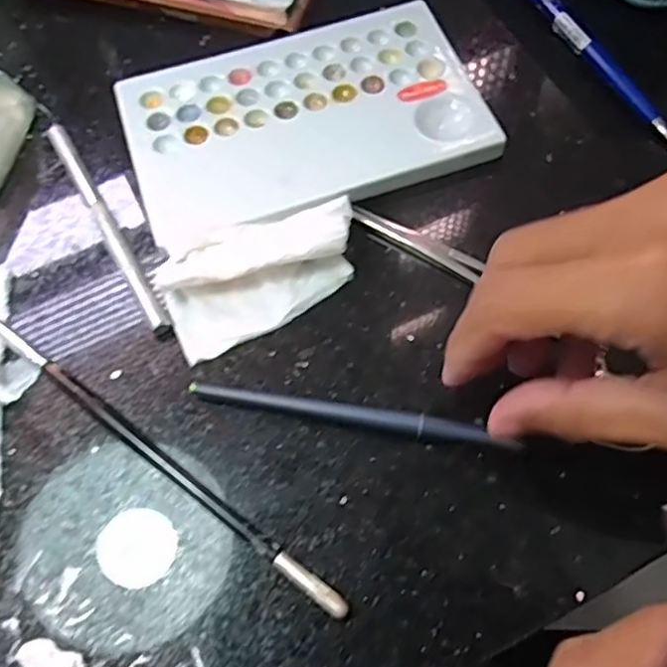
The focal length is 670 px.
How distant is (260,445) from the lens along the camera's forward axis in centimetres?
24.4

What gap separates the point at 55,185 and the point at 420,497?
206 mm

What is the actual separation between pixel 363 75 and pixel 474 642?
238 millimetres

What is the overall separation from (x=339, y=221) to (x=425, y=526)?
118 millimetres

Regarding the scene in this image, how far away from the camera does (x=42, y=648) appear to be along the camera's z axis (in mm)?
217

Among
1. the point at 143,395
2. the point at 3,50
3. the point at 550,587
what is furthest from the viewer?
the point at 3,50

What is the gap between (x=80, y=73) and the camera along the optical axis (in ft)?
1.068

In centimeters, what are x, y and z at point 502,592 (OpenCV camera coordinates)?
(5.6, 8.6, 22.0)

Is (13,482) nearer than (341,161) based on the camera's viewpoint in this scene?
Yes

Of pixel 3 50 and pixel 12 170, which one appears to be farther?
pixel 3 50

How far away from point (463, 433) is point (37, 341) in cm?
16.8

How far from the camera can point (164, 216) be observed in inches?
10.80

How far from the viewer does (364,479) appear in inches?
9.32

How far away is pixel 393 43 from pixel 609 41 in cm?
19.2

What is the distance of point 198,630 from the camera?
8.59 inches

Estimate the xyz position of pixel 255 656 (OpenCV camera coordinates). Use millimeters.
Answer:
(-25, 103, 214)

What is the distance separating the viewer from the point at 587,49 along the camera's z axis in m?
0.341

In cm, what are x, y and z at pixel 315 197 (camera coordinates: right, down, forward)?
(-0.7, -5.6, 27.6)

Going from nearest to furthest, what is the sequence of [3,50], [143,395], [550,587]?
[550,587]
[143,395]
[3,50]

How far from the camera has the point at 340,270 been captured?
269mm

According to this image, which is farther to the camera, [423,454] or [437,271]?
[437,271]

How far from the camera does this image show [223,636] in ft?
0.713

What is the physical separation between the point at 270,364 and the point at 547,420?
10.6cm
